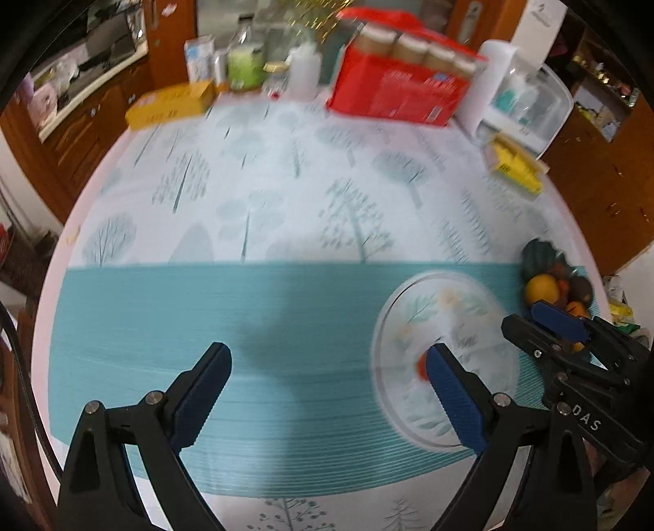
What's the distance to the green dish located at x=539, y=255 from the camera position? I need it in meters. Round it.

About 0.30 m

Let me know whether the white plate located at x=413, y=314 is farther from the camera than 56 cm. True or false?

False

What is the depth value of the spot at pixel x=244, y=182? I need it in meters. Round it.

About 0.29 m

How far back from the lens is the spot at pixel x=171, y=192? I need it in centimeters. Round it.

About 27 cm

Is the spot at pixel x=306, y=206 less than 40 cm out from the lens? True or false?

True

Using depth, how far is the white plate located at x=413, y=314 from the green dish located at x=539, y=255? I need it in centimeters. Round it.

About 28 cm

